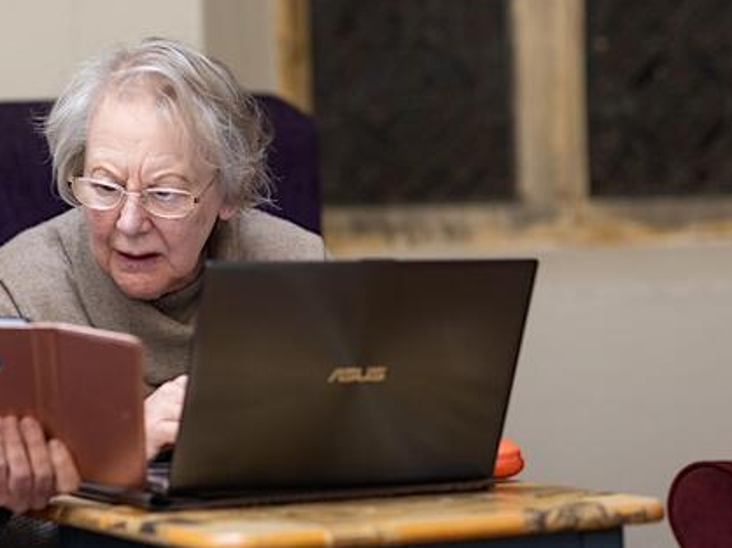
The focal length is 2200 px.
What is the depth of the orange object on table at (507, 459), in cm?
250.2
